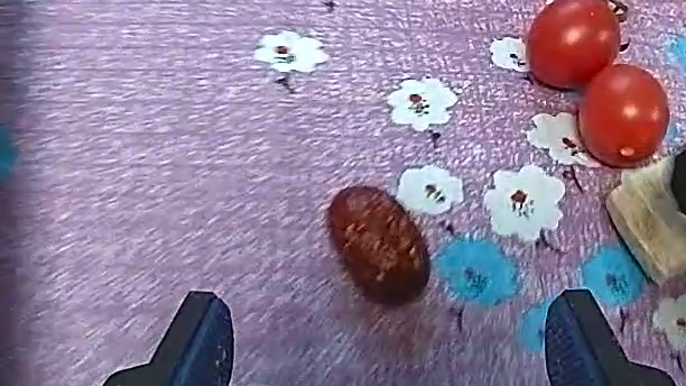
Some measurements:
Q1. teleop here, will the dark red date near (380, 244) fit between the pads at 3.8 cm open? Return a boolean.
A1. True

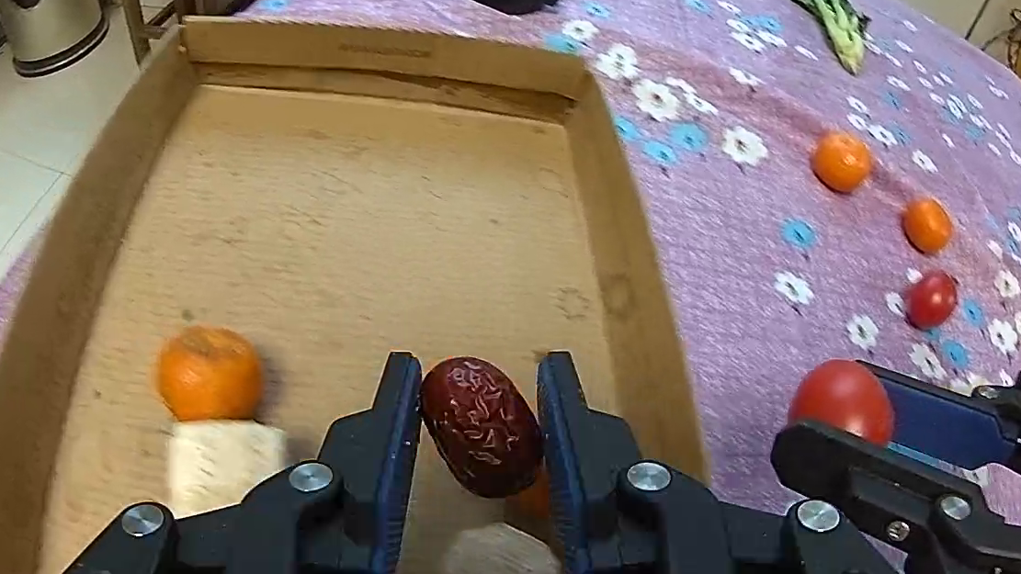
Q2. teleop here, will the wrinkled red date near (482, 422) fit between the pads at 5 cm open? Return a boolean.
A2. True

